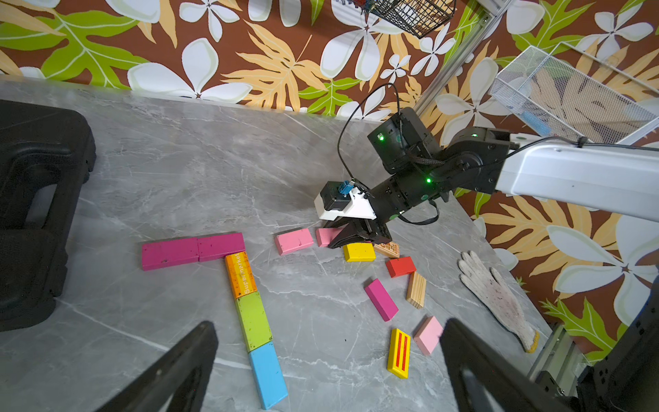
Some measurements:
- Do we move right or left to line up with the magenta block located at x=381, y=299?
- right
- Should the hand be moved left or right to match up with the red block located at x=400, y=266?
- right
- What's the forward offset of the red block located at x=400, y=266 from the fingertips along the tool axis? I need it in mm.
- 291mm
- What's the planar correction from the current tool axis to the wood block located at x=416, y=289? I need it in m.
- 0.170m right, then 0.250m down
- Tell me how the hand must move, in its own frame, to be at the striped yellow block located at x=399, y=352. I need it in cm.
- 11.0cm right, then 26.6cm down, then 15.9cm forward
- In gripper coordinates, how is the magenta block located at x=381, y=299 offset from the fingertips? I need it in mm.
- 92mm right, then 227mm down, then 221mm forward
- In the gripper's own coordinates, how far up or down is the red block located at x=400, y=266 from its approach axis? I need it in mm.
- 222mm down
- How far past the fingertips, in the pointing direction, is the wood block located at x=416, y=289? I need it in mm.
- 264mm
